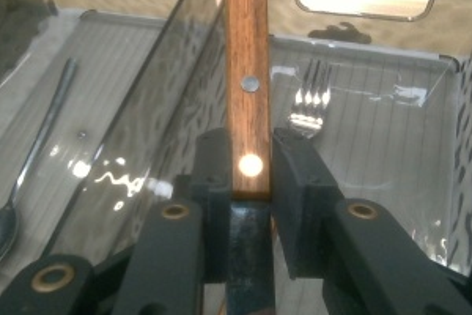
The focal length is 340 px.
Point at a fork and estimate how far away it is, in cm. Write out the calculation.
Location: (313, 93)
Opposite edges: (296, 94), (328, 103)
Size in the image = sqrt((328 - 296)**2 + (103 - 94)**2) = 33 px
Actual size ~ 2.4 cm
Distance from the camera = focal length * actual size / size in the image = 340 * 2.4 / 33 = 24.7 cm
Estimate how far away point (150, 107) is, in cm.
20.5
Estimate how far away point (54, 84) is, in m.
0.30
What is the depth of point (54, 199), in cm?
24.7
